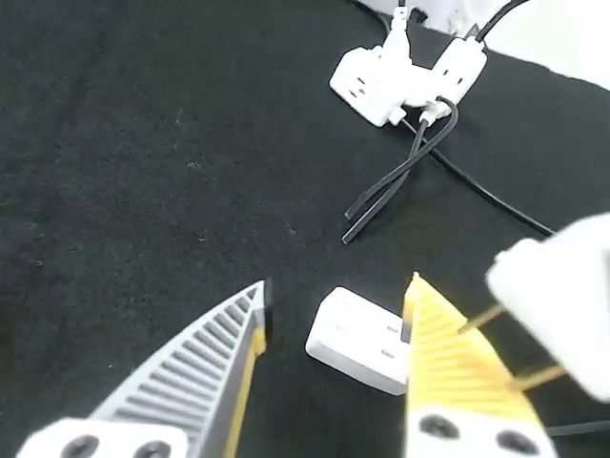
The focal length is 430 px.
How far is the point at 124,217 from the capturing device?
8.20 inches

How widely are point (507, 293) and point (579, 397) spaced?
205mm

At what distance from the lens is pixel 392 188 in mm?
264

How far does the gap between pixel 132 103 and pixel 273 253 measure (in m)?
0.12

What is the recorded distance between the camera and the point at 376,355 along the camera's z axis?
0.18 metres

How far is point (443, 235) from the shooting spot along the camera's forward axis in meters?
0.27

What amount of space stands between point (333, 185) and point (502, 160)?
0.15 m

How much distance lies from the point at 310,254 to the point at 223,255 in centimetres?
4.6

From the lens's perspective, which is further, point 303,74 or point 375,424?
point 303,74

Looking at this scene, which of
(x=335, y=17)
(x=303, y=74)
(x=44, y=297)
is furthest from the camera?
(x=335, y=17)

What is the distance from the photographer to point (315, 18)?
373mm

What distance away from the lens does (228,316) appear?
106 millimetres

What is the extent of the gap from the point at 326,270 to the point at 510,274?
153mm

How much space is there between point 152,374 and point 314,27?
341mm

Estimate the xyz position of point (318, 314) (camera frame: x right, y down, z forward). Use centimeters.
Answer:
(1.1, 4.1, 19.6)

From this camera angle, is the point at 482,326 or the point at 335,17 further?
the point at 335,17

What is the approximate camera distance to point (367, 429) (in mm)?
185

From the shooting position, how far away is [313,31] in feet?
1.18

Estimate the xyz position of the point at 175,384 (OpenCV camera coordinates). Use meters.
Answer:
(-0.024, 0.032, 0.086)

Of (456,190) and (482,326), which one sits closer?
(482,326)

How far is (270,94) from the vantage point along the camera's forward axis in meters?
0.30

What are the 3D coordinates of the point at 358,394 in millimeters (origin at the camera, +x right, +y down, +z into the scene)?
(28, 75, 193)

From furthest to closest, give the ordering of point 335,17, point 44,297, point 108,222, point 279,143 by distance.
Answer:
1. point 335,17
2. point 279,143
3. point 108,222
4. point 44,297
